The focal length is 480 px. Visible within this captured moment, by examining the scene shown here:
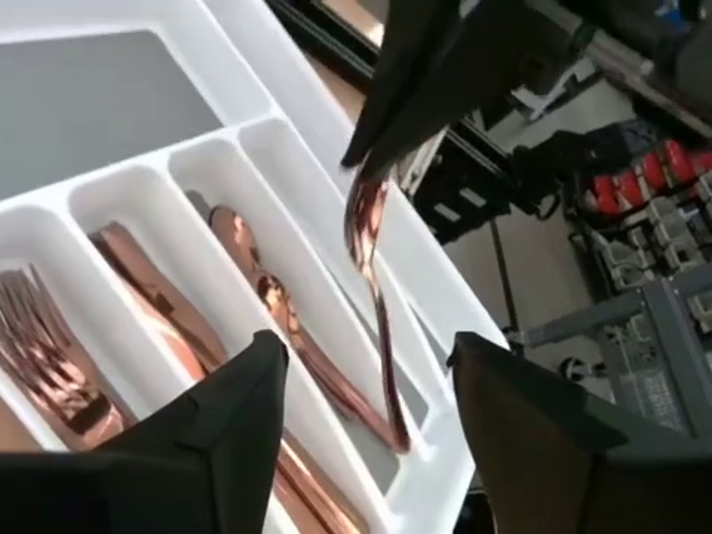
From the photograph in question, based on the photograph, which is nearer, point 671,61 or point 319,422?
point 671,61

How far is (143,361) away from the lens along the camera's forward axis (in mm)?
210

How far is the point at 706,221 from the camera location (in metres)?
2.82

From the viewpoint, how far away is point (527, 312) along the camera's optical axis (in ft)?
7.94

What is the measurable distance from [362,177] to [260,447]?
0.400 ft

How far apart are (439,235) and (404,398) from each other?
0.38 meters

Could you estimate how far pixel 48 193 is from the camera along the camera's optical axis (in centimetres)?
19.6

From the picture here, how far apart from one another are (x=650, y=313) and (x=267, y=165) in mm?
1668

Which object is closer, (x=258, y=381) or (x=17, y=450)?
(x=258, y=381)

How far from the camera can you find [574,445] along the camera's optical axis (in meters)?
0.06

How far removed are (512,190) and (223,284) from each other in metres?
0.51

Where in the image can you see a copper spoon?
(376, 297)

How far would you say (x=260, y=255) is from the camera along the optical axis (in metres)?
0.31

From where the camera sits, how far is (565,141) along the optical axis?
0.62 m

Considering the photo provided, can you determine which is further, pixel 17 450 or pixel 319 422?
pixel 319 422

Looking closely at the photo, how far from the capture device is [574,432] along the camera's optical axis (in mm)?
64

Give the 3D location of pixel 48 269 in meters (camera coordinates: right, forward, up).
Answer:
(-0.136, 0.203, -0.001)

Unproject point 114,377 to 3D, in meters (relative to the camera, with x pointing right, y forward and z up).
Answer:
(-0.113, 0.216, -0.052)
